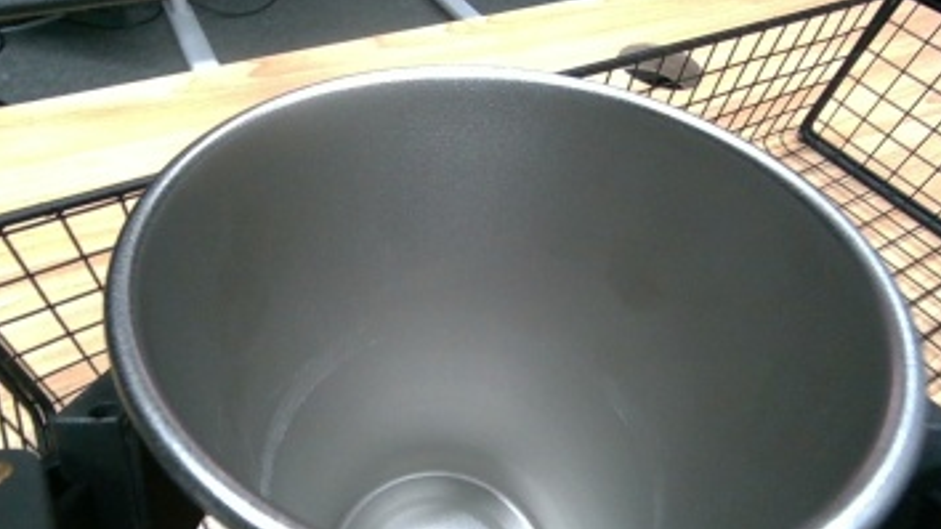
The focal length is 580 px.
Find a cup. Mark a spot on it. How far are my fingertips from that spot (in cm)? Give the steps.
Where the fingertips would meet: pixel (461, 339), depth ≈ 11.4 cm
Cup: pixel (514, 341), depth ≈ 11.0 cm
Ahead = object depth - fingertip depth = 11.0 - 11.4 = -0.4 cm
Right of the fingertips ≈ 1.0 cm
Down from the fingertips ≈ 0.0 cm
Straight-line distance = sqrt(ahead^2 + right^2 + down^2) = sqrt((-0.4)^2 + 1.0^2 + 0.0^2) = 1.1 cm
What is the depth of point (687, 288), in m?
0.08
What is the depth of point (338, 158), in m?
0.08
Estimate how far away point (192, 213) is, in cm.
6.6
